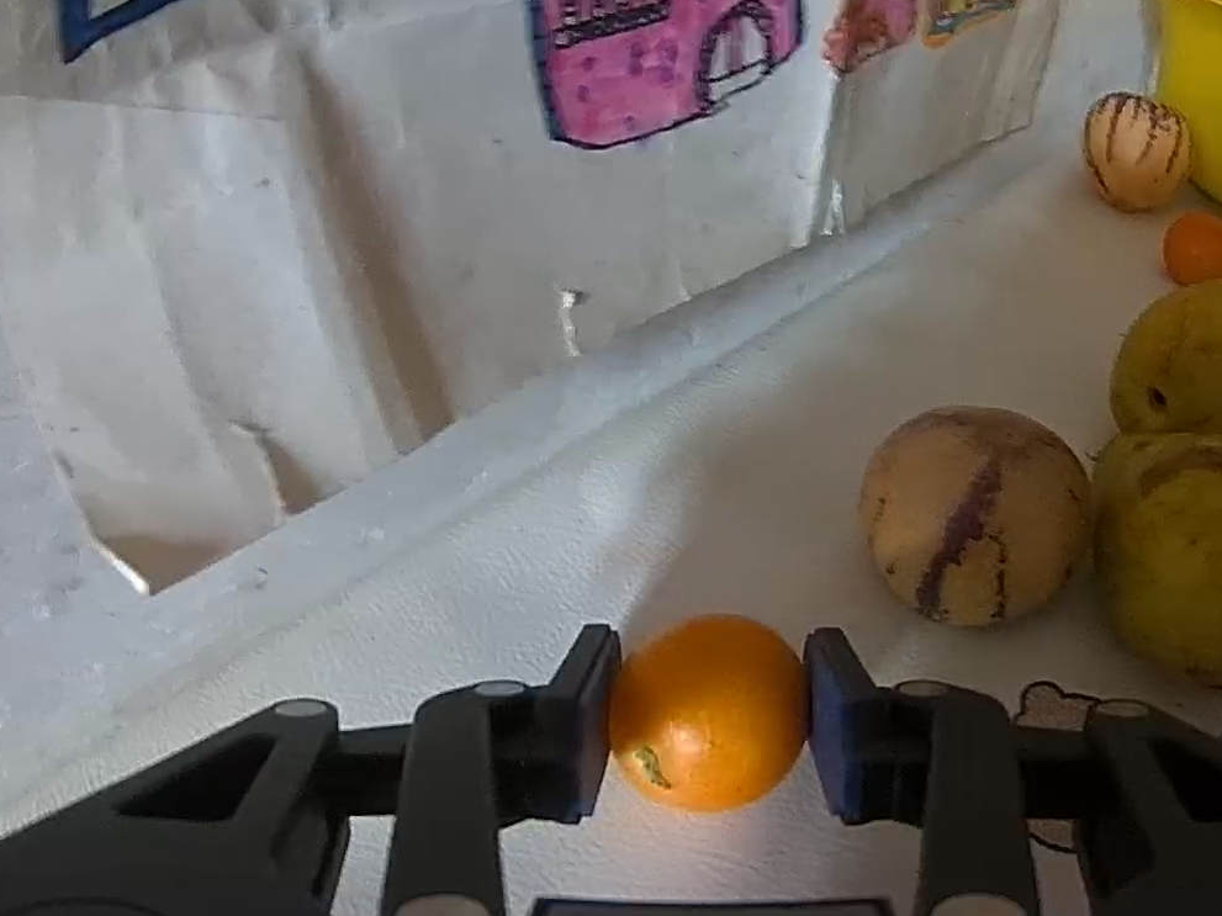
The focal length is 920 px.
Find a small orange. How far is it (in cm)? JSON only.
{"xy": [704, 715], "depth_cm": 12.8}
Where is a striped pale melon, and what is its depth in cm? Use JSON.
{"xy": [1136, 142], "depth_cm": 34.9}
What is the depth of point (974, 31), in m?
0.269
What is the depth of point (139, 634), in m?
0.144
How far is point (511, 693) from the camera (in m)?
0.108
